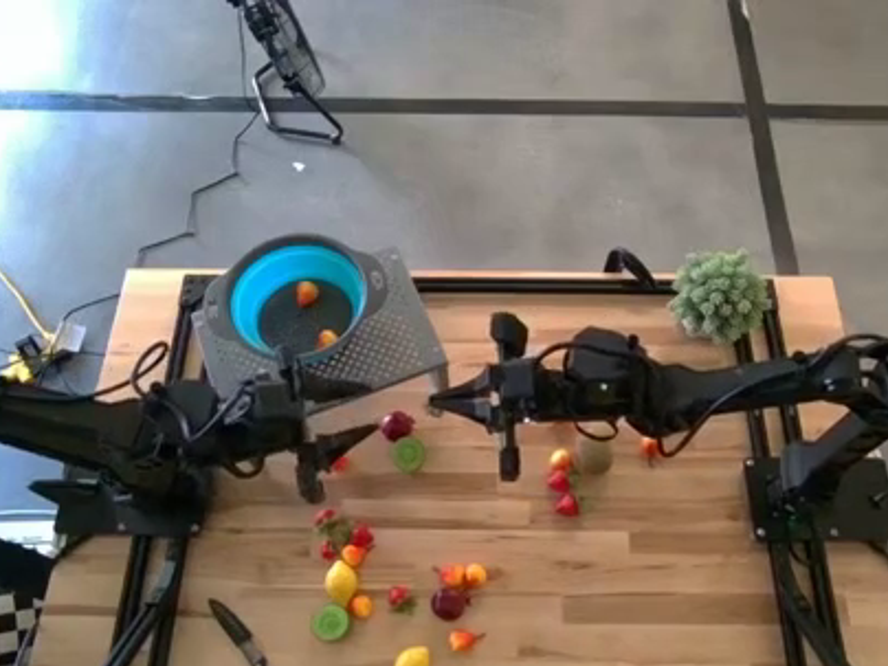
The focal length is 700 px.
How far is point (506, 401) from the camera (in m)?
0.775
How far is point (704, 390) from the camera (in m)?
0.739
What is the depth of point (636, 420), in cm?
74.4
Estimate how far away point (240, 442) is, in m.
0.761
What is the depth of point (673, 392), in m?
0.750
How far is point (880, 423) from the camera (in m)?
0.683
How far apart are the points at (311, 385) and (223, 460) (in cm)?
12.6
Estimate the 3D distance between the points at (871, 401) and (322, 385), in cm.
56.5
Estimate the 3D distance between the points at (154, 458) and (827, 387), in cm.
68.3
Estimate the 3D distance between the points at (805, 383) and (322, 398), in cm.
51.8
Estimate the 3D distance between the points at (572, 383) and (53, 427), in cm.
55.7
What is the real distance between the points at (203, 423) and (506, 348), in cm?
33.5
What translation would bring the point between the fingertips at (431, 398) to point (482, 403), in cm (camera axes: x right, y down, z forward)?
5.6, 0.5, -2.2
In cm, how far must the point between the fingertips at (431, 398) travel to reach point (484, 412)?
6.6
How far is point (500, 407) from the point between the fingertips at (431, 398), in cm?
7.8
